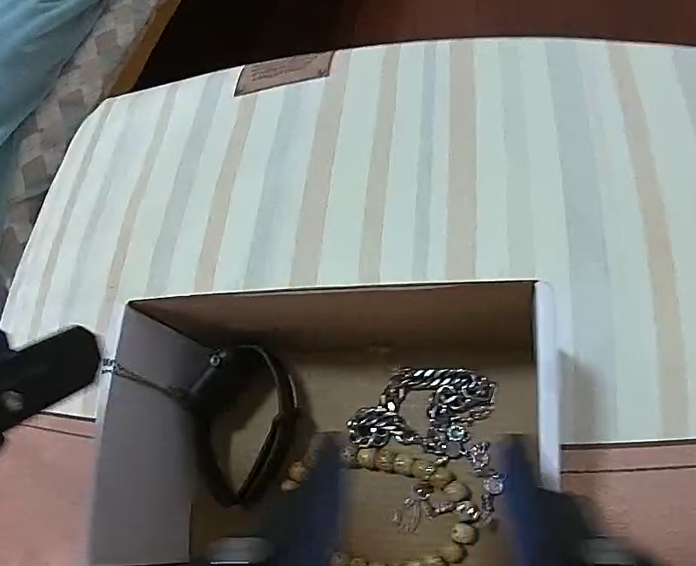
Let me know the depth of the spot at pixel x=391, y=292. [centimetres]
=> 18.4 centimetres
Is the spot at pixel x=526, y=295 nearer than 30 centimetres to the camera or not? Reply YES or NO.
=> YES
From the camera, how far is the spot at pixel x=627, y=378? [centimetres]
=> 20.3 centimetres
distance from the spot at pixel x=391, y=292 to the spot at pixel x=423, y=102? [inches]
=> 6.4 inches
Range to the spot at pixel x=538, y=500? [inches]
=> 3.6 inches
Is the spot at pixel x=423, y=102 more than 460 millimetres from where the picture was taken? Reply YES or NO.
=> NO
